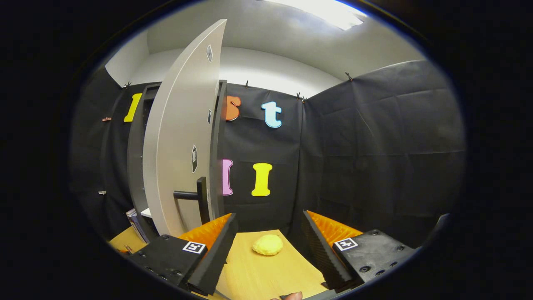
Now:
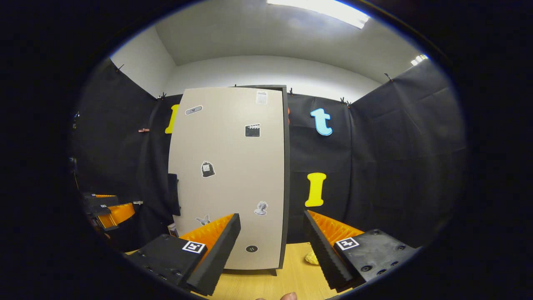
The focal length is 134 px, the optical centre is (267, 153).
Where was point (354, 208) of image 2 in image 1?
[302, 200]
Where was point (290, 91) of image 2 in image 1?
[246, 83]
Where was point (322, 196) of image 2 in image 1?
[268, 186]
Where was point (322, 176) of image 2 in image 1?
[269, 167]
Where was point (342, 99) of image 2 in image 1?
[298, 94]
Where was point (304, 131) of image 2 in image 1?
[252, 123]
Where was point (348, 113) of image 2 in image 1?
[302, 107]
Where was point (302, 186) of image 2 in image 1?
[248, 176]
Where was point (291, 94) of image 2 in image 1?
[246, 87]
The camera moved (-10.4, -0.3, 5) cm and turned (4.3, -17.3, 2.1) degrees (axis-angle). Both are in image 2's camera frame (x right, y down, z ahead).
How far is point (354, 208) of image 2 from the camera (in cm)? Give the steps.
In image 1: (302, 200)
Lens distortion: too large to triangulate
Estimated depth ≈ 87.7 cm
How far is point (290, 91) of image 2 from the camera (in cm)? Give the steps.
In image 1: (246, 83)
Lens distortion: too large to triangulate
Estimated depth ≈ 118.3 cm
